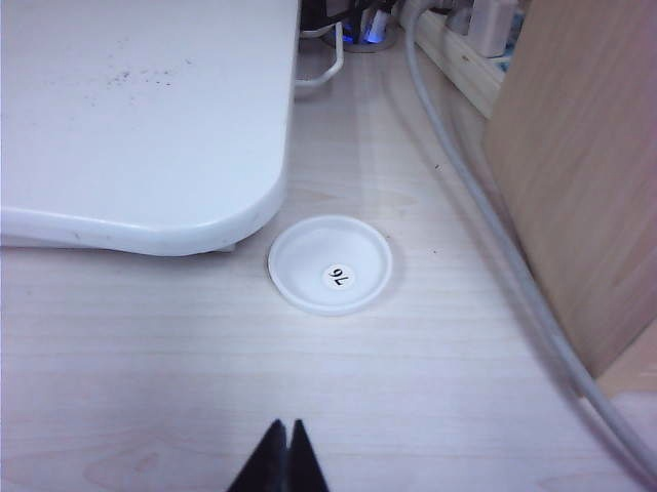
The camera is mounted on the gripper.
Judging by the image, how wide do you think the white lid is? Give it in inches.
2.8in

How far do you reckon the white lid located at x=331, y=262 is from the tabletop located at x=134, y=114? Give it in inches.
5.3in

